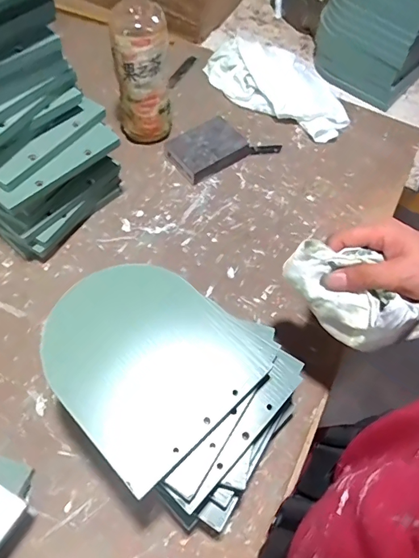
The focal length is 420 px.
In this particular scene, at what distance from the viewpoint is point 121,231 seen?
535 millimetres

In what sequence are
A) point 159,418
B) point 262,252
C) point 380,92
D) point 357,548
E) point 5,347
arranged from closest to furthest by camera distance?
point 357,548, point 159,418, point 5,347, point 262,252, point 380,92

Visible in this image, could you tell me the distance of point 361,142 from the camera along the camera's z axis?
0.649m

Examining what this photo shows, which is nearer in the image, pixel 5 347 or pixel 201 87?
pixel 5 347

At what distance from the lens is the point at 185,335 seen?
367 mm

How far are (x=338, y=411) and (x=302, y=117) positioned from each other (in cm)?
118.0

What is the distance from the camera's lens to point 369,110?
0.682m

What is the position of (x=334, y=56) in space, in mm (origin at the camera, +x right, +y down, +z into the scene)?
(213, -379, 718)

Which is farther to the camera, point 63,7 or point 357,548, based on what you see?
point 63,7

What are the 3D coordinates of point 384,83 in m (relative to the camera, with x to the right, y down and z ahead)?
(0.281, -0.314, 0.676)

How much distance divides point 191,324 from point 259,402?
0.089m

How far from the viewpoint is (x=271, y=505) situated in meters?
0.392

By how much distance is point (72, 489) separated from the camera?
0.388m

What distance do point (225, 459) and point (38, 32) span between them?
423mm

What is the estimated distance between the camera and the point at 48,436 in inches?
16.13

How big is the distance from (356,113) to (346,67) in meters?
0.099

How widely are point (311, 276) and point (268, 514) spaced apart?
22.3 centimetres

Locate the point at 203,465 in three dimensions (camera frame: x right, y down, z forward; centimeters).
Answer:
(-0.5, 14.5, 32.8)

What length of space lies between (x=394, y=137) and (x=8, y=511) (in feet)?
2.244

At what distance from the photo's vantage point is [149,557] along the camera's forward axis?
1.195 feet

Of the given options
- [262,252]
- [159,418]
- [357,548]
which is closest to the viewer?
[357,548]

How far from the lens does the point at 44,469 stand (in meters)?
0.395

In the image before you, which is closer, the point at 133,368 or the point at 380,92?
the point at 133,368
